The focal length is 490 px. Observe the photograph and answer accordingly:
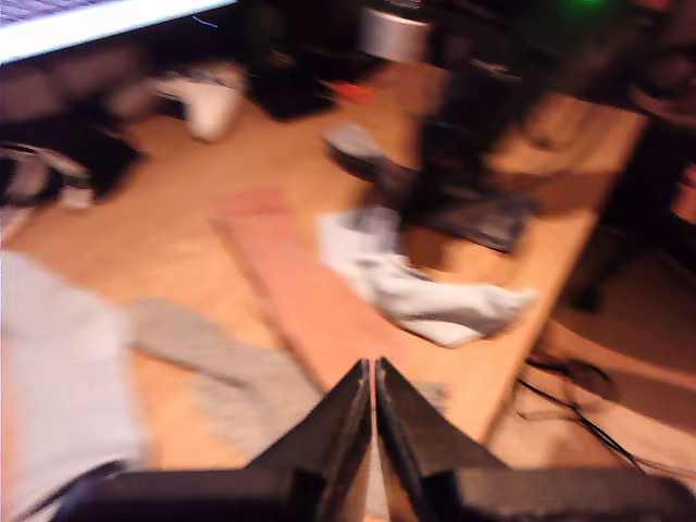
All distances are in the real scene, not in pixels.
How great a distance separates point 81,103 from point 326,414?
2.142 ft

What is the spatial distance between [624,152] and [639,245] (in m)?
1.116

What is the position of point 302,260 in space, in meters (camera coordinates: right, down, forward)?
(-0.042, -0.005, 0.393)

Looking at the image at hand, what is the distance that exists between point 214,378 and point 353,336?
9.5cm

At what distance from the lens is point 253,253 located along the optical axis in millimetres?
388

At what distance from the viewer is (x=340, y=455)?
0.084m

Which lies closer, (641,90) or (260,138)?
(260,138)

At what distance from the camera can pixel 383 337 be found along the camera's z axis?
336 mm

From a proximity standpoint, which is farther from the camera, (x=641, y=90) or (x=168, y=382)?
(x=641, y=90)

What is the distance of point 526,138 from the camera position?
58.9 cm

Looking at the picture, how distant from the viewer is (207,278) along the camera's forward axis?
39.6cm

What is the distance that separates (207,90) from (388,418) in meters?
0.558

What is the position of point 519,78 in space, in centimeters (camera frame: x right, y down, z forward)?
(9.8, -11.2, 29.5)

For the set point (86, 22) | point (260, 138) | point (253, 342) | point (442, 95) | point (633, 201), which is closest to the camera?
point (442, 95)

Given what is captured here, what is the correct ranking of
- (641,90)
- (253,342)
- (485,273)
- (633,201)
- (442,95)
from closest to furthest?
(442,95) < (253,342) < (485,273) < (641,90) < (633,201)

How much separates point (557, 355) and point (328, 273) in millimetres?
1100

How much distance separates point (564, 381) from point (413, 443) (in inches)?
50.58

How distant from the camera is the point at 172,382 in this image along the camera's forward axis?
1.057ft

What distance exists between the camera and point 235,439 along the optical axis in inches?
11.45

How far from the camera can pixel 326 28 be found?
0.704m

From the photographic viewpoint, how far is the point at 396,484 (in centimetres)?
9.6

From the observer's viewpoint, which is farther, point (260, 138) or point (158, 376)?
point (260, 138)

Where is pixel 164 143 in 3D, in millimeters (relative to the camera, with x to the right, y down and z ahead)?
(-218, -141, 564)
